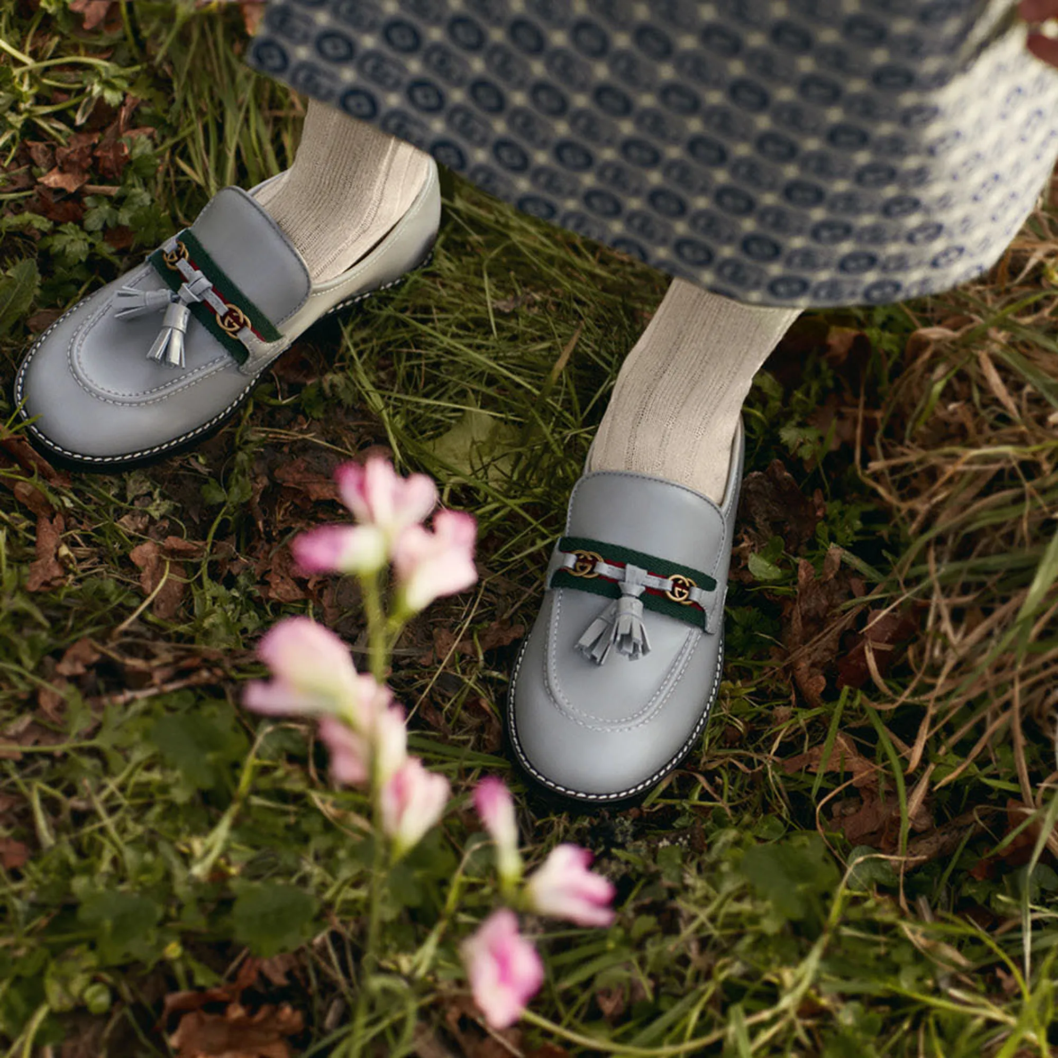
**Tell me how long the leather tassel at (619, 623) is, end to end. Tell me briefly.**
Roughly 5.0cm at its longest.

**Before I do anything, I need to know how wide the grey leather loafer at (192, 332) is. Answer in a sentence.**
My estimate is 8.8cm.

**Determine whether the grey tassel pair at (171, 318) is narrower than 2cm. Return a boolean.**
false

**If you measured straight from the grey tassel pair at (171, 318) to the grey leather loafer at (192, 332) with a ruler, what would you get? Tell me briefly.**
Roughly 1.5cm in a straight line.

